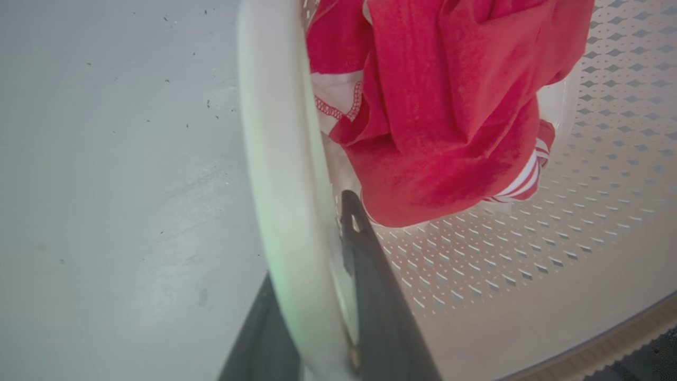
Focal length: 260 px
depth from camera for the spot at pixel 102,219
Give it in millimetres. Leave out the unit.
206
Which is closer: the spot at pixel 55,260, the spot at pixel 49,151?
spot at pixel 49,151
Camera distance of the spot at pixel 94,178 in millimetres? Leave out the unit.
195
